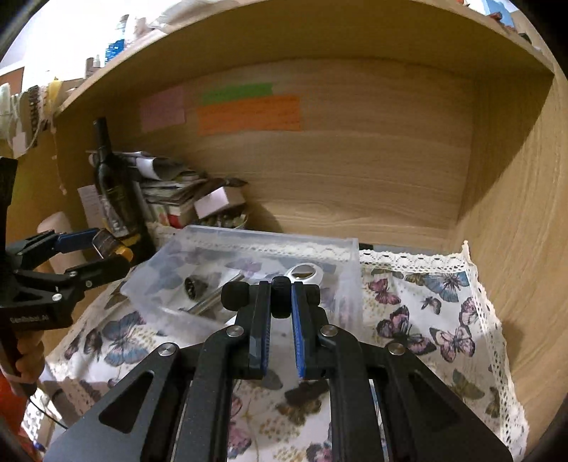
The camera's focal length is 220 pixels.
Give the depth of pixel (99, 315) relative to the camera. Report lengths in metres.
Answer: About 0.241 metres from the camera.
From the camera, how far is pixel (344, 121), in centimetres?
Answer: 31.2 centimetres, roughly.
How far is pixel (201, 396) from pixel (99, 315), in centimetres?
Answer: Close to 33.4 centimetres.
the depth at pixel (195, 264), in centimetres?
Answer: It's roughly 35.5 centimetres from the lens.
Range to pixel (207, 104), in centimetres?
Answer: Approximately 35.5 centimetres.
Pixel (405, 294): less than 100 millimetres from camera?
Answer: No
